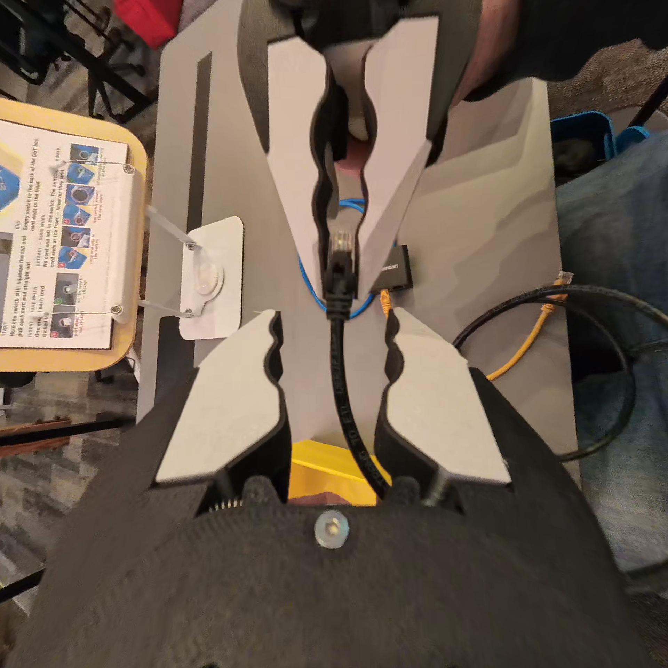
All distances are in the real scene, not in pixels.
What distance is there between the spot at (211, 375) and the spot at (354, 5)? Answer: About 14.5 centimeters.
What distance is there between the spot at (389, 95) and the spot at (70, 102)? Answer: About 439.1 centimeters.
What distance is there between the spot at (52, 92) and the spot at (214, 424)? Answer: About 508.0 centimeters.
How far away from the viewer does the spot at (70, 102) sit? Answer: About 280.2 centimeters.
4 centimeters: is the spot at (211, 375) farther than that from the camera? Answer yes or no. Answer: Yes.
Checking: how far is the spot at (389, 95) from my camera right now? Answer: About 10.4 centimeters.
What distance separates the spot at (354, 5) from the camera? Answer: About 10.5 centimeters.
Where along the depth axis is the spot at (214, 424), counting from the camera? Answer: About 7.2 centimeters.
